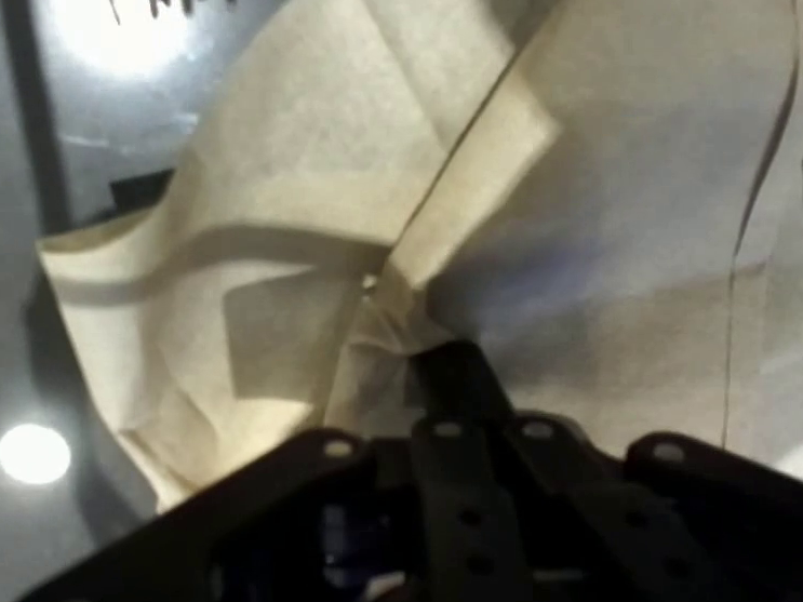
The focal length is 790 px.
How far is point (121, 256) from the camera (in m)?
0.161
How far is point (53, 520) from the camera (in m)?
0.193
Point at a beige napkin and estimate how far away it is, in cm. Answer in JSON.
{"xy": [493, 160], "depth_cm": 14.9}
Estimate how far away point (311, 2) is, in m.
0.141
